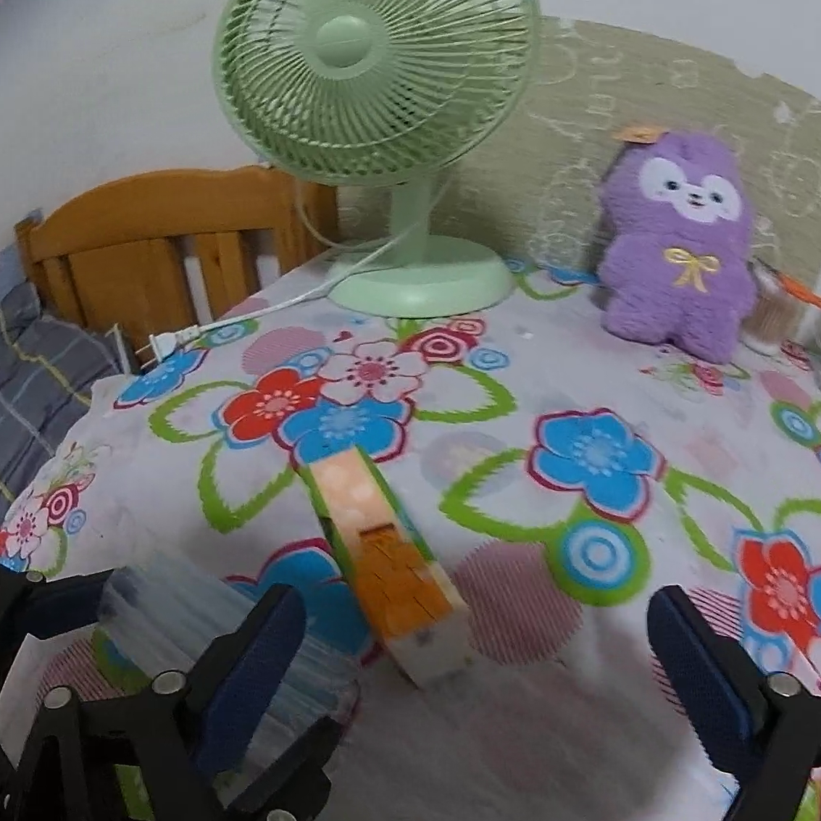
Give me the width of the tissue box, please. 2.4 cm
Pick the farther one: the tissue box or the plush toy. the plush toy
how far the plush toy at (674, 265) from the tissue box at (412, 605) 31.2 cm
